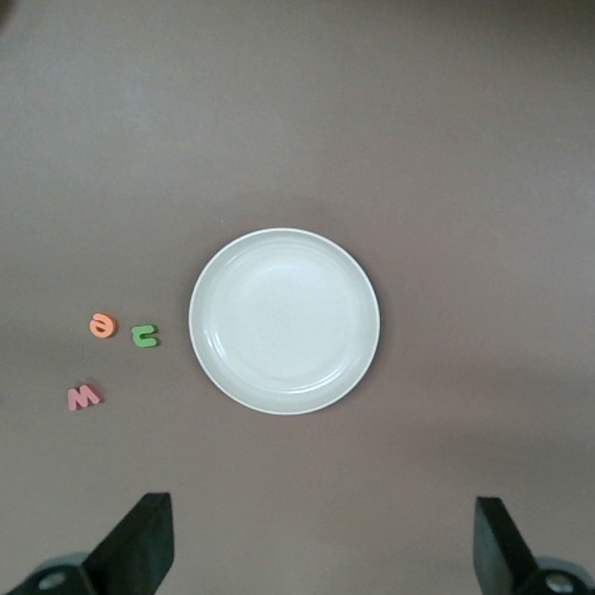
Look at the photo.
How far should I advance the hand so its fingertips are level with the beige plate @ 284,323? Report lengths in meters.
0.395 m.
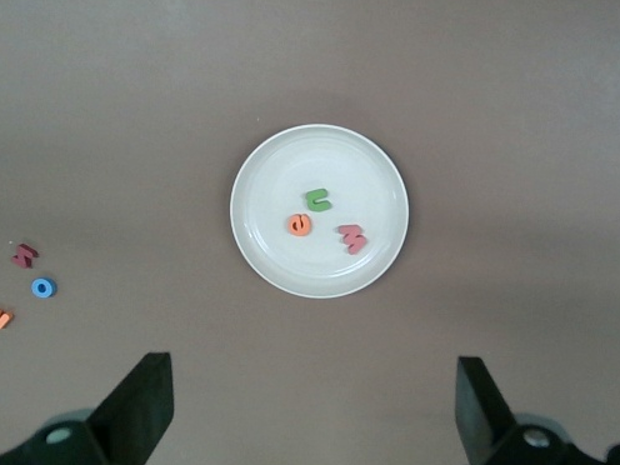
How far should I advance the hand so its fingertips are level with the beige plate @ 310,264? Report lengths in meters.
0.397 m.
